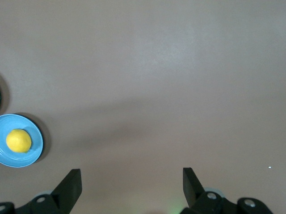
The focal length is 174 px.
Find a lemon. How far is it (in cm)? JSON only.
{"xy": [19, 140], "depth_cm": 56.2}
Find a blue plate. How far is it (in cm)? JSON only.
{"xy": [36, 149], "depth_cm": 61.3}
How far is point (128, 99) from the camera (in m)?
0.60
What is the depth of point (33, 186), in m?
0.66
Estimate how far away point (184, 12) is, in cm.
54.9
